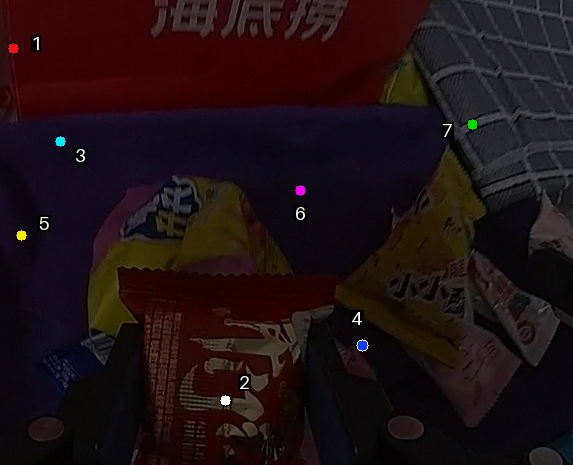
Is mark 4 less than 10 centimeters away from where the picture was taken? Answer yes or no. no
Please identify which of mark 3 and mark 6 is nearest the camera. Pretty sure it's mark 3.
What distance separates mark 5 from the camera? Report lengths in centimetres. Its depth is about 19.3 centimeters.
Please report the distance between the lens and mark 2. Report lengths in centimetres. It's about 10.4 centimeters away.
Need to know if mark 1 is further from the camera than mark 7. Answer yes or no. no
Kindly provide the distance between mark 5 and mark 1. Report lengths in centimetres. 8.5 centimeters
